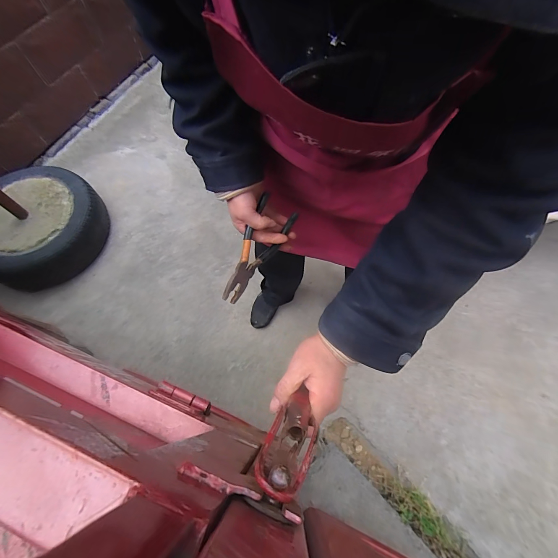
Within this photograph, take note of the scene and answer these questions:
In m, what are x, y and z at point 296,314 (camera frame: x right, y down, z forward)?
(0.072, 0.148, 1.212)

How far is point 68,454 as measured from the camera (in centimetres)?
14.5

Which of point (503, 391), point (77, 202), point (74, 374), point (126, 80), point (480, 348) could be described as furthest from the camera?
point (126, 80)

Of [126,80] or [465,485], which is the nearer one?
[465,485]

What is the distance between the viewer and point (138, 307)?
1.300 metres

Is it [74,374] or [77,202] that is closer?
[74,374]

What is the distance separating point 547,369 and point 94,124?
2.715m

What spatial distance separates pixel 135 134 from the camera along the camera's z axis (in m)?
1.840

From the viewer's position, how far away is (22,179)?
1.474 metres

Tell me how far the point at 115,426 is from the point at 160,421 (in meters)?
0.054

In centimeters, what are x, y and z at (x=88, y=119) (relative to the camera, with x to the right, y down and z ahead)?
(-123.5, -103.4, 191.2)

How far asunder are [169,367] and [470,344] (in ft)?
4.079

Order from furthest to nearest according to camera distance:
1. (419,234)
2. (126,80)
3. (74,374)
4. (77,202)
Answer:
(126,80), (77,202), (74,374), (419,234)

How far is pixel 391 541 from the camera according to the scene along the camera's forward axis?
90.5 cm

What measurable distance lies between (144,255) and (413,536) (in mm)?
1498

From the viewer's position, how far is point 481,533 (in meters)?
0.942

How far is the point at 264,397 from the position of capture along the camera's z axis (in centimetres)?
107.2

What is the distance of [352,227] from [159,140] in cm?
158.7

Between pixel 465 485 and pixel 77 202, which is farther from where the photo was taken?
pixel 77 202

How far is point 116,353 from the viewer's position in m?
1.204

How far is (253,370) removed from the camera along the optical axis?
1139 mm

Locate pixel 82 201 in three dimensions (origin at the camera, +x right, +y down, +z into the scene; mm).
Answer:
(-906, -359, 1360)

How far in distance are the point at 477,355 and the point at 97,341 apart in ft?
5.150
